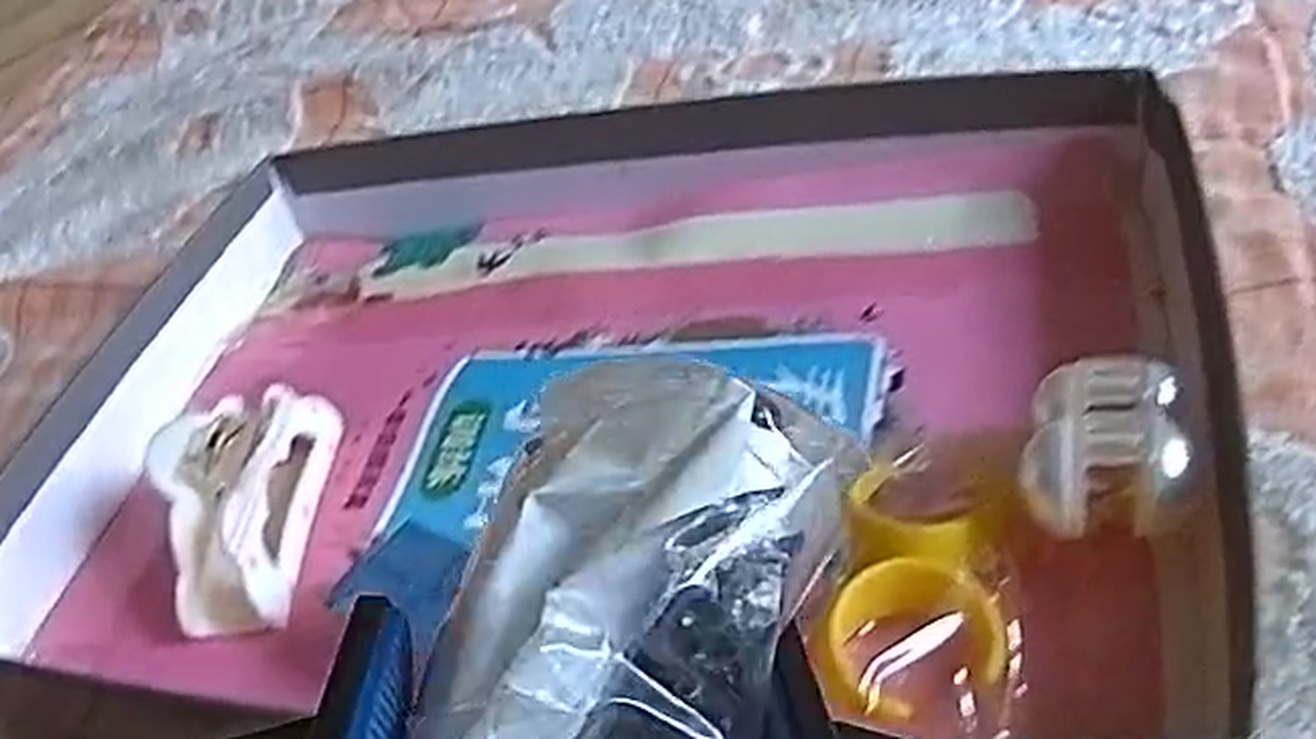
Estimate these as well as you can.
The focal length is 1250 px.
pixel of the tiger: No tiger in this image
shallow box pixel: (1203, 297)
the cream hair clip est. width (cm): 4.4
